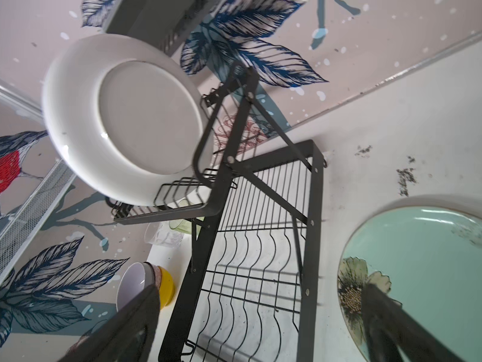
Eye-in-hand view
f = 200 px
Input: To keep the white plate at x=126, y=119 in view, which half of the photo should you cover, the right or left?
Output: right
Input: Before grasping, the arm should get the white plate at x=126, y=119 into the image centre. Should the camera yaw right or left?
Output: left
